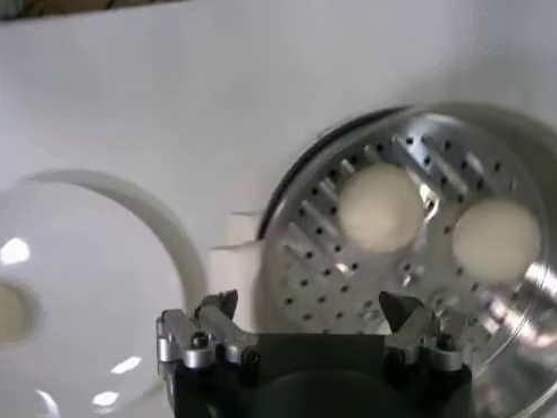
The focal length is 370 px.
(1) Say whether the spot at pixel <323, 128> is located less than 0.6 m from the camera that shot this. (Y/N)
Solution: Y
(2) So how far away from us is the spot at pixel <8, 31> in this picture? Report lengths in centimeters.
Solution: Estimated at 42.5 cm.
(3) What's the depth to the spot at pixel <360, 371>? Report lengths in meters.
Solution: It's 0.140 m away.
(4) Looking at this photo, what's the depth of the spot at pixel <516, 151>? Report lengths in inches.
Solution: 12.7 in, roughly.
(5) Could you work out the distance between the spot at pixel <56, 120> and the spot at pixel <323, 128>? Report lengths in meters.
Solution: I'd say 0.322 m.
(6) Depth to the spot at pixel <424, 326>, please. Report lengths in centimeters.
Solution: Around 16.5 cm.
